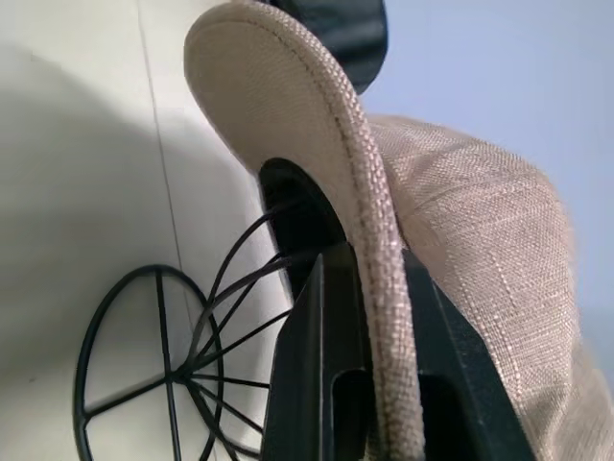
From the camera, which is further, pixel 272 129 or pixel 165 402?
pixel 165 402

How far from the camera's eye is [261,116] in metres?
0.118

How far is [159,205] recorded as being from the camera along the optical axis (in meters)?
0.262

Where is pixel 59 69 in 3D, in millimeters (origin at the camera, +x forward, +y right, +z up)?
(215, -139, 92)

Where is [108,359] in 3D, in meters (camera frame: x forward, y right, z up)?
(0.186, -0.096, -0.064)

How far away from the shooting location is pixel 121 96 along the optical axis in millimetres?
259

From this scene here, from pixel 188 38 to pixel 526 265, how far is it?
123mm

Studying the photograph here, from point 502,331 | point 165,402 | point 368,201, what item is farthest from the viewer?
point 165,402

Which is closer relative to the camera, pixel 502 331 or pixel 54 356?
pixel 502 331

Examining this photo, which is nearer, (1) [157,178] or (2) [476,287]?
(2) [476,287]

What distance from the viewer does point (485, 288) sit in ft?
0.309

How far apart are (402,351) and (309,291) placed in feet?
0.067

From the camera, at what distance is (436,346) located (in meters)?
0.061

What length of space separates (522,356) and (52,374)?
0.175 metres

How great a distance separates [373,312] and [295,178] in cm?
7.6

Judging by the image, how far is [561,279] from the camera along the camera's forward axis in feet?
0.329

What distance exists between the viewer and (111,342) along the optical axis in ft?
0.624

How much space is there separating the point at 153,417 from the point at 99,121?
0.178 m

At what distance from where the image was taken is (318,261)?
0.249 ft

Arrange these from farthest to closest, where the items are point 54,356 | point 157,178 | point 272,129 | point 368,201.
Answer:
point 157,178, point 54,356, point 272,129, point 368,201

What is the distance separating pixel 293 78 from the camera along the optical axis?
0.276ft

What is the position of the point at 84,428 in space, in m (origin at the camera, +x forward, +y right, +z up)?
(0.165, -0.096, -0.088)

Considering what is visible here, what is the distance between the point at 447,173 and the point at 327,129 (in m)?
0.049
